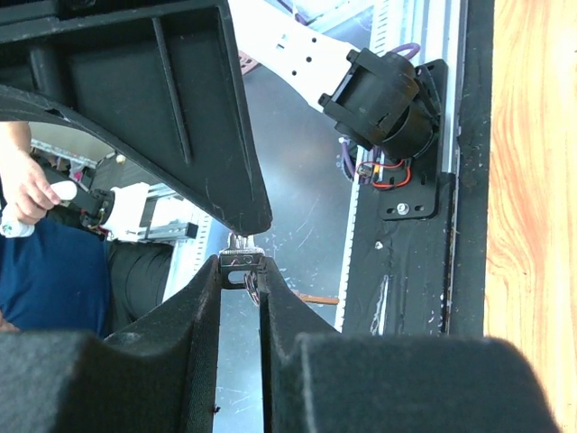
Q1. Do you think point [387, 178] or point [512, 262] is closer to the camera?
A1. Point [512, 262].

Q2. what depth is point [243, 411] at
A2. 545 mm.

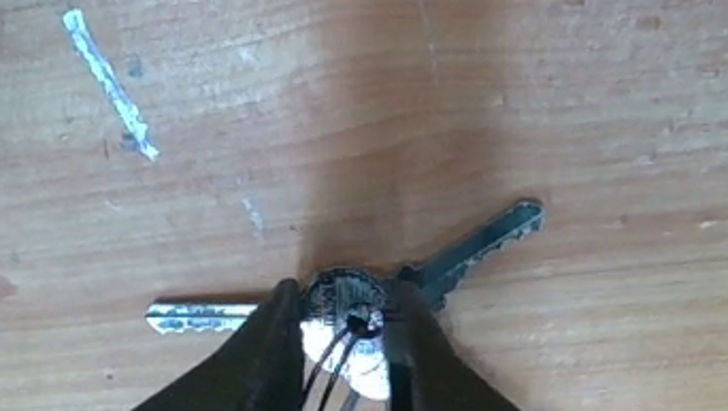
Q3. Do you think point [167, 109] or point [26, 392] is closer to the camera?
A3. Point [167, 109].

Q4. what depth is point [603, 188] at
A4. 143 mm.

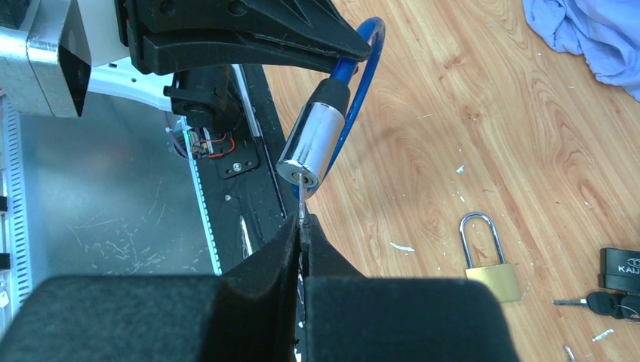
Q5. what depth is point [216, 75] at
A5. 425 mm.

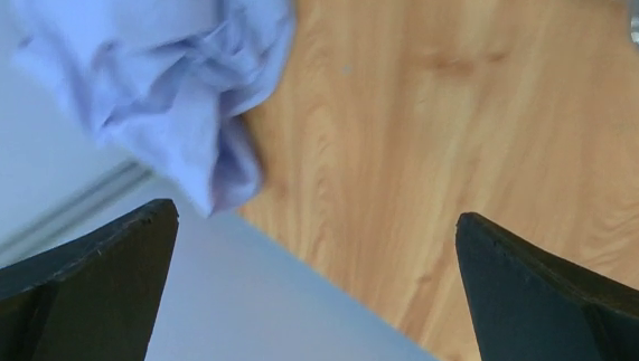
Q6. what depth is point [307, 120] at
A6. 402 mm.

